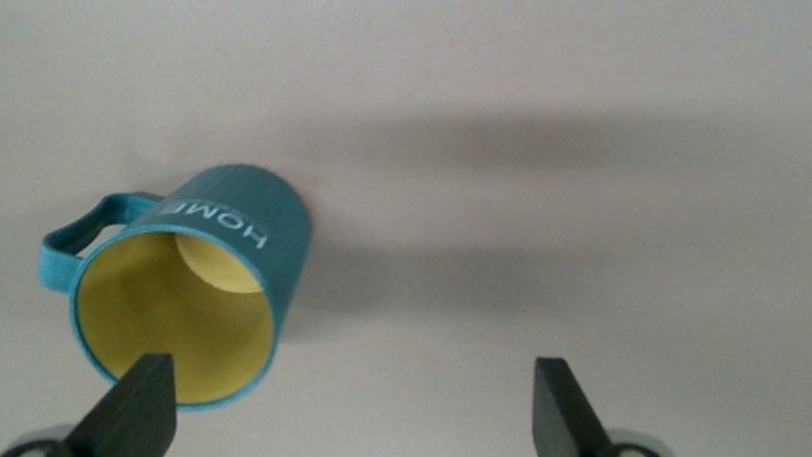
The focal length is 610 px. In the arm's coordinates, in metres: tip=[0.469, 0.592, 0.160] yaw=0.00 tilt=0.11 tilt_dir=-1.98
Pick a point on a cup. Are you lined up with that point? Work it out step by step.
Cup: at (196, 279)
Where the gripper would land: (392, 193)
Offset right in the picture ≈ -0.107 m
Offset up in the picture ≈ -0.046 m
Picture right, in the arm's axes = (cos(yaw), sin(yaw)) = (cos(0.00), sin(0.00)) = (1.000, 0.000)
Picture up, in the arm's axes = (-sin(yaw), cos(yaw)) = (0.000, 1.000)
Move = offset right · picture right + offset up · picture up = -0.107 · (1.000, 0.000) + (-0.046) · (0.000, 1.000) = (-0.107, -0.046) m
Goal = tip + move = (0.469, 0.592) + (-0.107, -0.046) = (0.362, 0.546) m
Distance to move = √((-0.107)² + (-0.046)²) = 0.116 m
Lined up (within 0.02 m)? 0.116 ≥ 0.02, so no
